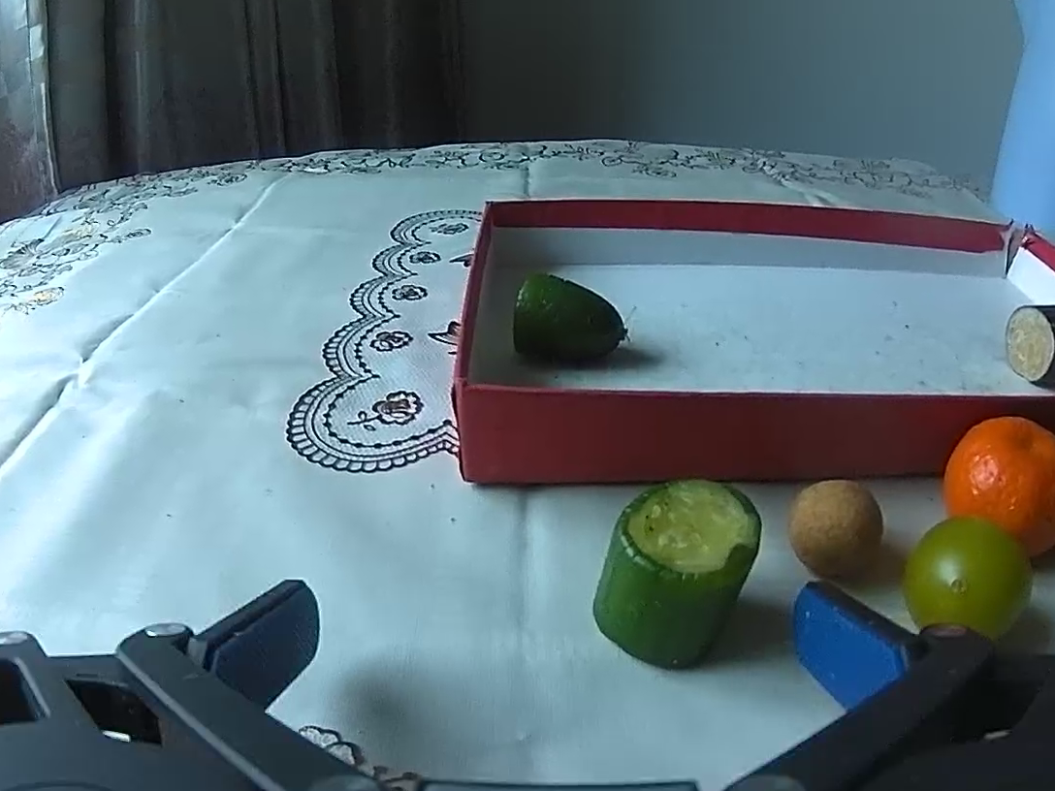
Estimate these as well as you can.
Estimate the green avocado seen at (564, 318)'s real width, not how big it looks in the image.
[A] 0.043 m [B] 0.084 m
A

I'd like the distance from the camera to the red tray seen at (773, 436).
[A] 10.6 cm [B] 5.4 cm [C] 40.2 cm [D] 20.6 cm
D

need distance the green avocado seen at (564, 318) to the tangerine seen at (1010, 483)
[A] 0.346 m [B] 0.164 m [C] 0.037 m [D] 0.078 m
B

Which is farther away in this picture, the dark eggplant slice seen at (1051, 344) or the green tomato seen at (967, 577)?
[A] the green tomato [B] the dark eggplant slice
B

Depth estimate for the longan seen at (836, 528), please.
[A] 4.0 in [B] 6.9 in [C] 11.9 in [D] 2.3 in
B

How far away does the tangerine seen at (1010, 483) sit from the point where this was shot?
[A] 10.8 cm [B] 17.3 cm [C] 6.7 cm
B

